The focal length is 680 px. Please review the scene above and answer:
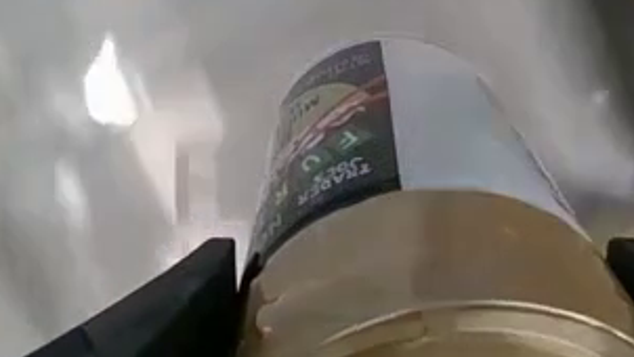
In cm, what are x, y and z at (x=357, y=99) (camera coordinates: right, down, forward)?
(0.8, -1.4, 12.1)

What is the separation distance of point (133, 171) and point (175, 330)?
19.1 centimetres

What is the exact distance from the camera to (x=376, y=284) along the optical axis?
7.6 cm

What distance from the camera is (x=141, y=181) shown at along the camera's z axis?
10.27 inches

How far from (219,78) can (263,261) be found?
17.3cm

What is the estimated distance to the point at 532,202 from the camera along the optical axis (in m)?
0.09

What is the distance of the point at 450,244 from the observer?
79 millimetres

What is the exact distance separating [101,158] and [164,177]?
0.94 inches

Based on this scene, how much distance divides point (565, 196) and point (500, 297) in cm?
21.4

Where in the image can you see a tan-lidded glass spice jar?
(410,255)

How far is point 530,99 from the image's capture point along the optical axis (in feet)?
0.86

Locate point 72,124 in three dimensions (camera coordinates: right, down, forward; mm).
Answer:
(-90, -20, 258)

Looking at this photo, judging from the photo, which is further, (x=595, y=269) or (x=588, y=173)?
(x=588, y=173)

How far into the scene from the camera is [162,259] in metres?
0.26

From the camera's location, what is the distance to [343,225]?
88mm

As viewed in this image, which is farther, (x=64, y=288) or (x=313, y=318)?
(x=64, y=288)

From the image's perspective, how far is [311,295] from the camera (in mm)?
79
